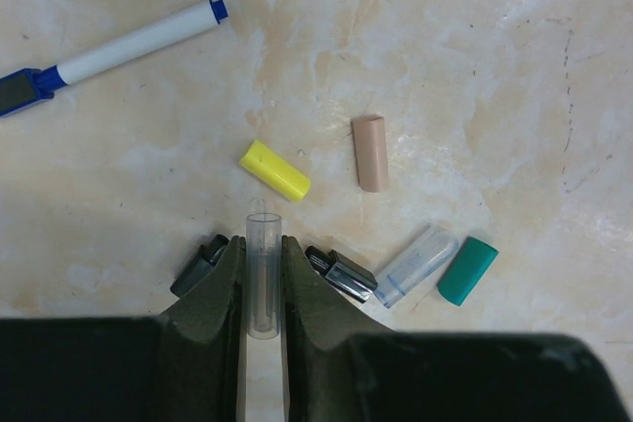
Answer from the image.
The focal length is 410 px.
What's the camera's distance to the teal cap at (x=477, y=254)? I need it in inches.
7.1 in

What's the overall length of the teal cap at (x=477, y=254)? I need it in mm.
31 mm

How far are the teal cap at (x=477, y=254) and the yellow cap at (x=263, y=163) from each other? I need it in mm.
103 mm

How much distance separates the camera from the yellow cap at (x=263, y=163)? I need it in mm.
168 mm

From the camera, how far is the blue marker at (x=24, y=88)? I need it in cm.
16.0 cm

